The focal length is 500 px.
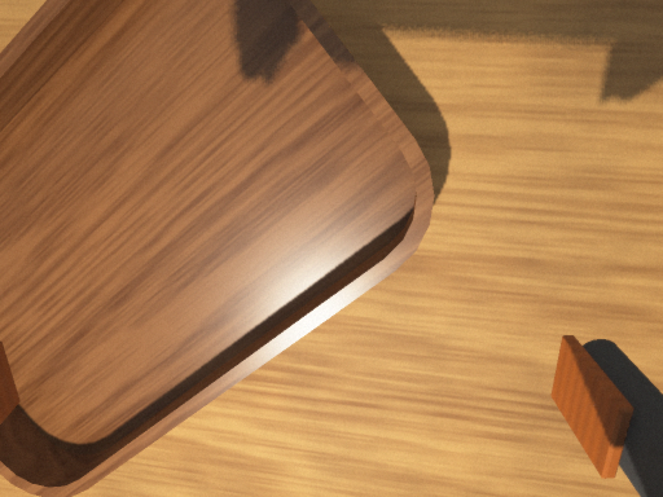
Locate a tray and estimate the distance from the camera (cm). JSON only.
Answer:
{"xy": [180, 214], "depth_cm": 22.8}

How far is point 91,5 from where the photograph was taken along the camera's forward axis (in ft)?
0.654

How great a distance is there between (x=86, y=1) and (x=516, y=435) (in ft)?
0.845

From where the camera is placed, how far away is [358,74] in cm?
17.8

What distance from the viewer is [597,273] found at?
0.208 m

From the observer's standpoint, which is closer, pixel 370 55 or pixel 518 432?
pixel 370 55

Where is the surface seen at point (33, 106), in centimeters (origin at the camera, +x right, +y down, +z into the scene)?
(-13.5, -6.4, 22.8)

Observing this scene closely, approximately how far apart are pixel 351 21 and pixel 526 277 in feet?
0.420

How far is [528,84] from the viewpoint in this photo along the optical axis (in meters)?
0.196

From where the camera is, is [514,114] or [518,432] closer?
[514,114]

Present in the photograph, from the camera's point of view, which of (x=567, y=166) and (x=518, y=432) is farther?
(x=518, y=432)

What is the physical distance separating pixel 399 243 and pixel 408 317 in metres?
0.049

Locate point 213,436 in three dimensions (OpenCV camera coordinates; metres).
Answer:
(-0.060, 0.096, 0.255)

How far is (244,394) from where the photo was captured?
0.246m

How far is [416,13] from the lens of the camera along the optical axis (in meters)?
0.197

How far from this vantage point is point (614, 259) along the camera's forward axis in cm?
20.5

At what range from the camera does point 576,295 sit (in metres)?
0.211

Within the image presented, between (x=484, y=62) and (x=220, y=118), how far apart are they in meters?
0.111
